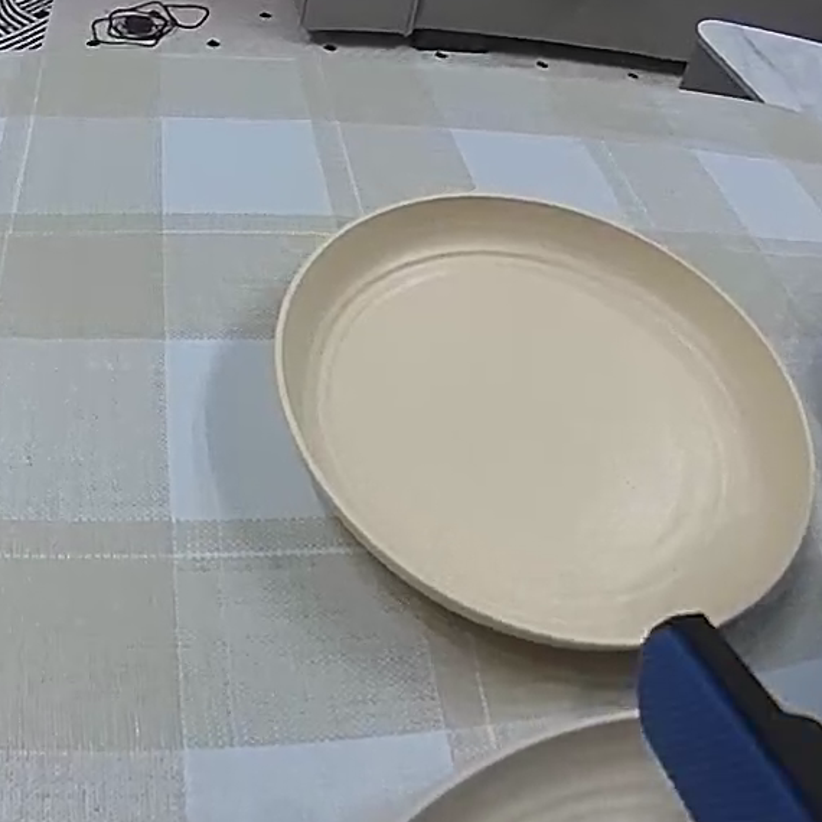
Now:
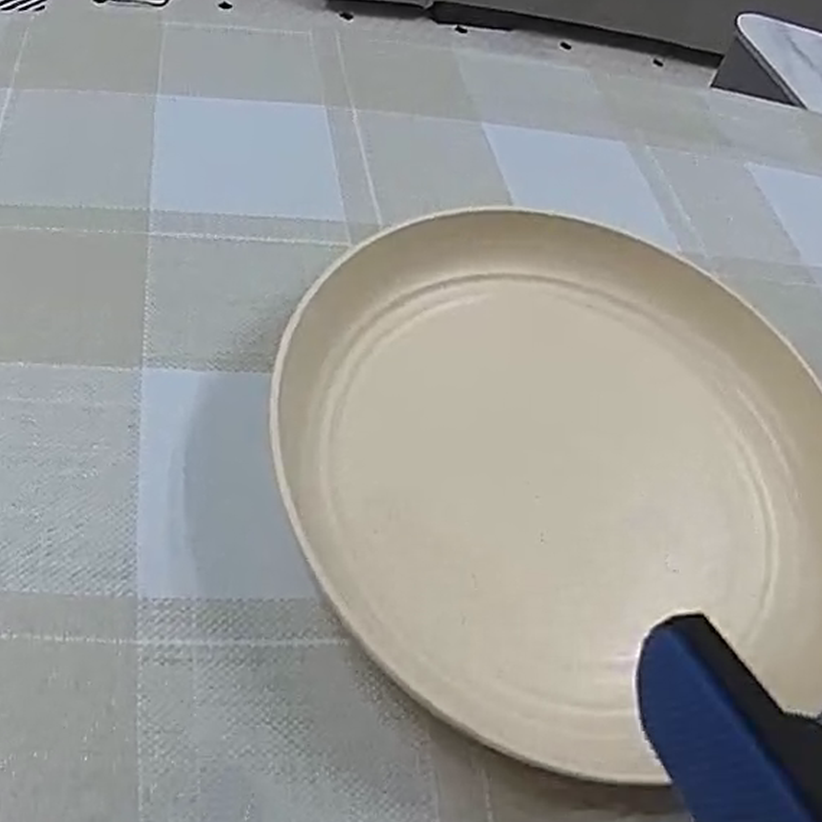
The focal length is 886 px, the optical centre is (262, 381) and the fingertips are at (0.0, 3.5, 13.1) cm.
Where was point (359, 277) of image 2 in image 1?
[343, 258]
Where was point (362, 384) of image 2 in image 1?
[349, 346]
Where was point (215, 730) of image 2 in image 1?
[242, 624]
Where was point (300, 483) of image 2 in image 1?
[305, 425]
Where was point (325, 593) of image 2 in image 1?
[336, 509]
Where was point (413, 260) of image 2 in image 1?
[389, 242]
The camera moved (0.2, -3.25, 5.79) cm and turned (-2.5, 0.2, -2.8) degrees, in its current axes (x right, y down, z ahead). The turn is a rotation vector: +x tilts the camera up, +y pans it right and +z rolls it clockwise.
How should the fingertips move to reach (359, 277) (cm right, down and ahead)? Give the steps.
Match in image 1: (343, 258)
Lens distortion: small
Without the rotation = (343, 258) rotated by (2.5, -0.2, 2.8) degrees = (347, 222)
Shift in y = 222 - 277 = -55 px
Pixels from centre = 222 - 381 = -159 px
Depth = (focal length * move down - pixels from centre * move ahead) / shift = (886 * (-3.25) - (-159) * 5.79) / (-55) = (-2879.5 - (-920.61)) / (-55) = -1958.89 / (-55) = 35.6 cm
Right of the camera = (x - centre x) * depth / focal length = (359 - 262) * 35.6 / 886 = 3.9 cm
Down from the camera = (y - centre y) * depth / focal length = (277 - 381) * 35.6 / 886 = -4.2 cm
From the fingertips = (right, down, depth) - fingertips = (3.9, -4.2, 35.6) - (0.0, 3.5, 13.1) = (3.9, -7.7, 22.5) cm
Between the fingers? no
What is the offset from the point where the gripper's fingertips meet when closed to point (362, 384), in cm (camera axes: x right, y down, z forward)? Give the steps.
Match in image 1: (349, 346)
Lens distortion: small
Without the rotation = (349, 346) rotated by (2.5, -0.2, 2.8) degrees = (349, 311)
Shift in y = 311 - 384 = -73 px
Pixels from centre = 311 - 381 = -70 px
Depth = (focal length * move down - pixels from centre * move ahead) / shift = (886 * (-3.25) - (-70) * 5.79) / (-73) = (-2879.5 - (-405.3)) / (-73) = -2474.2 / (-73) = 33.9 cm
Right of the camera = (x - centre x) * depth / focal length = (362 - 262) * 33.9 / 886 = 3.8 cm
Down from the camera = (y - centre y) * depth / focal length = (384 - 381) * 33.9 / 886 = 0.1 cm
From the fingertips = (right, down, depth) - fingertips = (3.8, 0.1, 33.9) - (0.0, 3.5, 13.1) = (3.8, -3.4, 20.8) cm
Between the fingers? no
